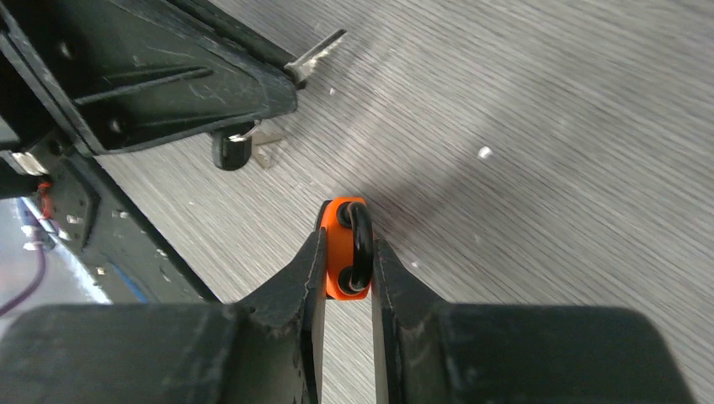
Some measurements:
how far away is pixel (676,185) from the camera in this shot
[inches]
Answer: 4.8 inches
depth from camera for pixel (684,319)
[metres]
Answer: 0.127 metres
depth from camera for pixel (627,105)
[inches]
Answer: 4.9 inches
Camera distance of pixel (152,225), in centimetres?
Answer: 29.5 centimetres
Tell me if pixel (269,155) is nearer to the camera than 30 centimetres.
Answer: yes
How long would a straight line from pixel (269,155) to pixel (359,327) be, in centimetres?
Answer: 11.1 centimetres
